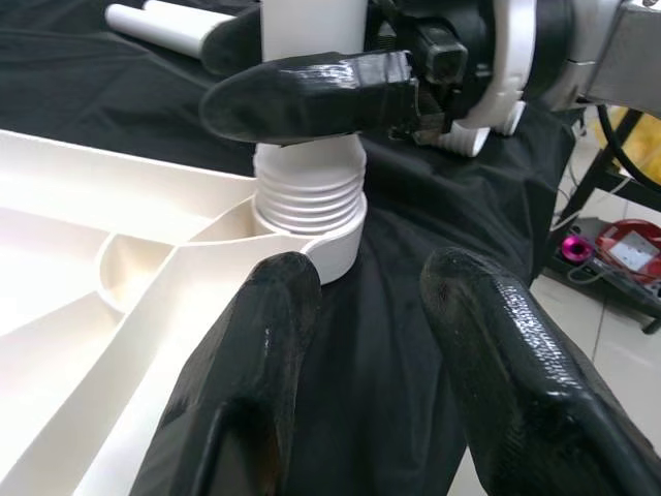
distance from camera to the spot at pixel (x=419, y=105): 14.2 cm
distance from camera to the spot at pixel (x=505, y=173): 30.3 cm
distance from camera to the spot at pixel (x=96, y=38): 40.3 cm
